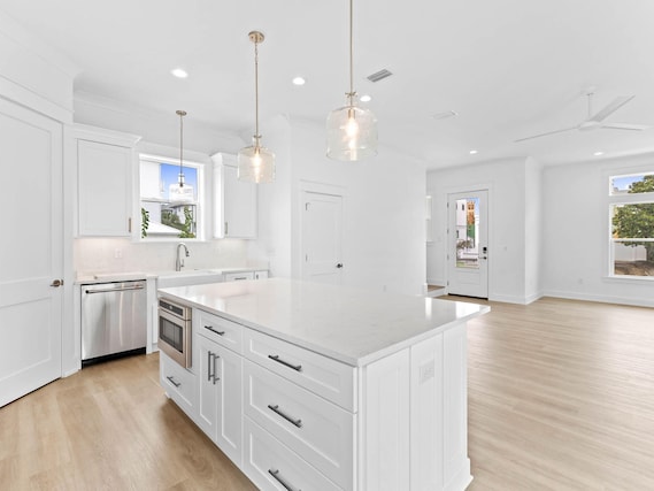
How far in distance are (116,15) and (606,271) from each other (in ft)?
28.9

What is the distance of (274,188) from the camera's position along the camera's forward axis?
15.7ft

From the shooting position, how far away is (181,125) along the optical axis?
4.61m

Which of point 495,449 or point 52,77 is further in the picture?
point 52,77

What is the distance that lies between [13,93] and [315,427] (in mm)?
3351

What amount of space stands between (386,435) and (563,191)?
26.6 feet

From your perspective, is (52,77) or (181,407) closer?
(181,407)

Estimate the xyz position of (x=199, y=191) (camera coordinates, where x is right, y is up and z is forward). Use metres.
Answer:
(-1.82, 0.77, 4.77)

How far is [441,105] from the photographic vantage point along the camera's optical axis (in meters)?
4.18

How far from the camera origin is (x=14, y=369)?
2.68 metres

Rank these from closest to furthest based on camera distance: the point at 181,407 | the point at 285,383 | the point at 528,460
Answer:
the point at 285,383 < the point at 528,460 < the point at 181,407

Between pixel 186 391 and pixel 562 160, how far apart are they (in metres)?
8.00

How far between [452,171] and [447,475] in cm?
728

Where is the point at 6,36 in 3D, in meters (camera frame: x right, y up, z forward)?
(-2.48, 1.61, 2.56)

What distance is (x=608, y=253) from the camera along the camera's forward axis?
690 cm

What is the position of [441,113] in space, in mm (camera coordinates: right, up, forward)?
(1515, 1743, 4454)

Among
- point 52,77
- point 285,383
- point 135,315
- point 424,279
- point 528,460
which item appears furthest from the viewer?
point 424,279

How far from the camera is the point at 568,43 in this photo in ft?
9.28

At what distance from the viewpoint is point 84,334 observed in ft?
11.0

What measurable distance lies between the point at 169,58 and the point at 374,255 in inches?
160

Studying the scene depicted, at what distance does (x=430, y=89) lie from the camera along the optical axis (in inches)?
147

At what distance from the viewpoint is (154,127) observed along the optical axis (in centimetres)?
440

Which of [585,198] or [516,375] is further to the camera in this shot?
[585,198]
